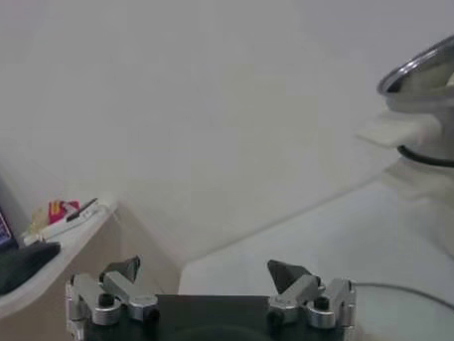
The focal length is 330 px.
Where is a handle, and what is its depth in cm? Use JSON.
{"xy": [396, 128], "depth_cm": 30.5}
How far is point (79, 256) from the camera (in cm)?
76.1
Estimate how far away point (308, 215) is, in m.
0.649
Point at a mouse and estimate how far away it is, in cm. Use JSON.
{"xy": [17, 265], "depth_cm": 44.7}
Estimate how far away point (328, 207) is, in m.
0.638
